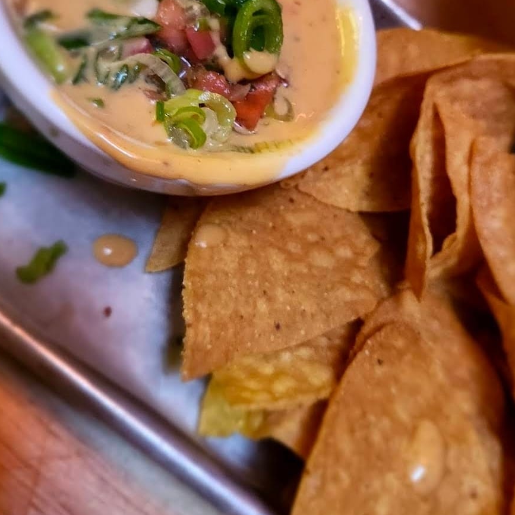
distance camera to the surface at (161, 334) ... 11 in
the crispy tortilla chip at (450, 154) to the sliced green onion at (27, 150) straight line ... 4 in
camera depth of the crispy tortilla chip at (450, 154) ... 11 in
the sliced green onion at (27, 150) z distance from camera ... 11 in
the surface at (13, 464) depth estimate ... 10 in
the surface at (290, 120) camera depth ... 10 in
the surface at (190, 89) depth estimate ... 10 in
